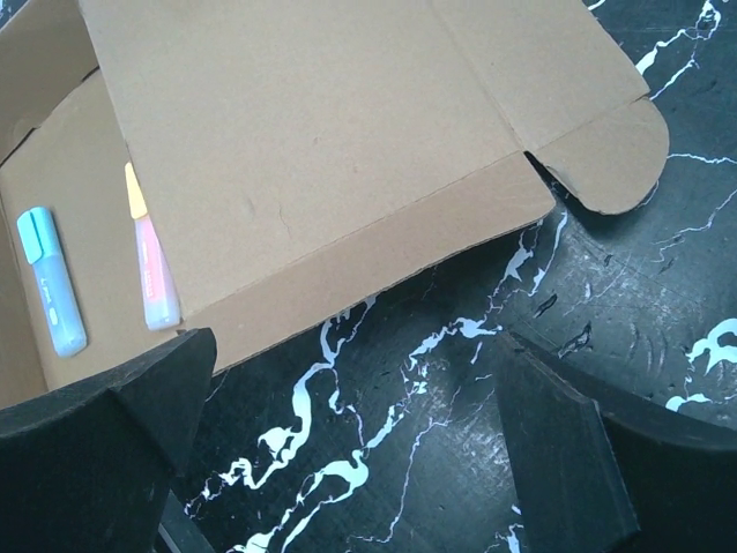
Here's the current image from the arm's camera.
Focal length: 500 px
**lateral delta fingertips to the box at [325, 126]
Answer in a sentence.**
To line the gripper up with the box, it needs to move 1.6 centimetres left.

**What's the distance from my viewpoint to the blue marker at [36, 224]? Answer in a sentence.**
Relative to the camera, the blue marker sits at a depth of 36.7 centimetres.

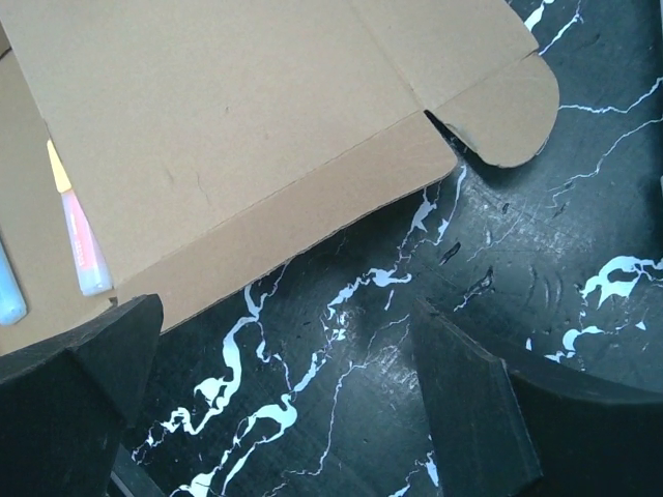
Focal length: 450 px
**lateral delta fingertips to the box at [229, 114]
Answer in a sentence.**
To line the gripper up with the box, it needs to move 3.1 centimetres left.

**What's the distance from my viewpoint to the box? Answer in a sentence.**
Relative to the camera, the box sits at a depth of 23.6 centimetres.

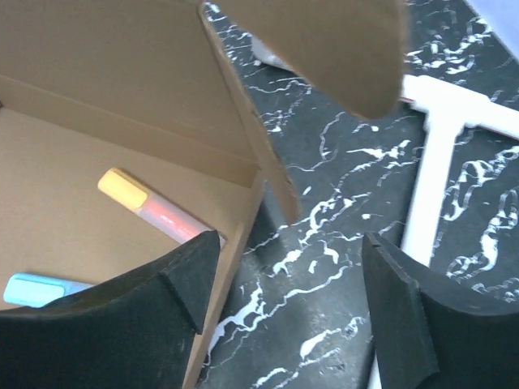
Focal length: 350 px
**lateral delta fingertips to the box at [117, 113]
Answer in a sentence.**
To line the gripper up with the box at [117, 113], it needs to move 12.0 centimetres left.

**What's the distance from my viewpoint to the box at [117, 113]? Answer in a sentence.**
Relative to the camera, the box at [117, 113] sits at a depth of 23.9 centimetres.

